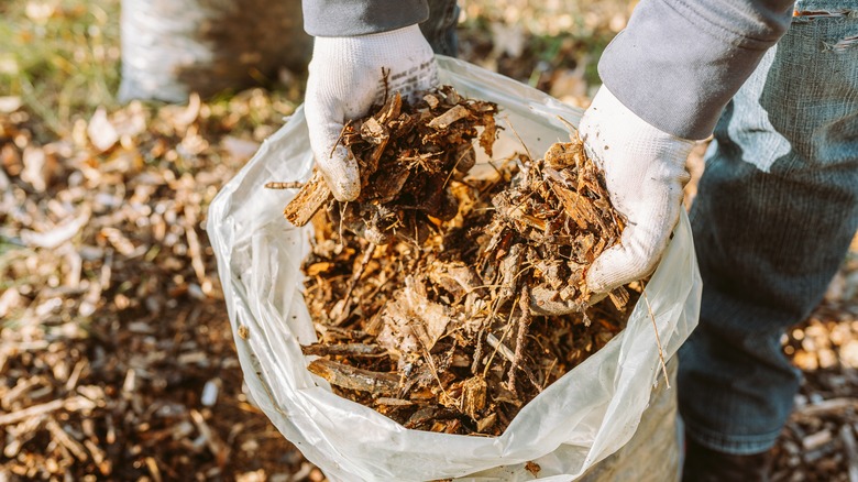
Let me know the depth of the white work glove located at [634, 186].
[A] 875 mm
[B] 1447 mm
A
The white work glove located at [634, 186] and the spot at [326, 320]: distance?
[A] 346 mm
[B] 243 mm
A
How far from the spot at [840, 210] is the spot at [310, 261]?
[A] 323 mm
[B] 537 mm
[C] 891 mm
[D] 195 mm
B
what depth is the spot at [840, 210] at
[A] 991 mm
[B] 276 mm
[C] 523 mm
A
What's the depth to the spot at [595, 383]?
[A] 6081 mm
[B] 3205 mm
[C] 1689 mm
[D] 890 mm
D
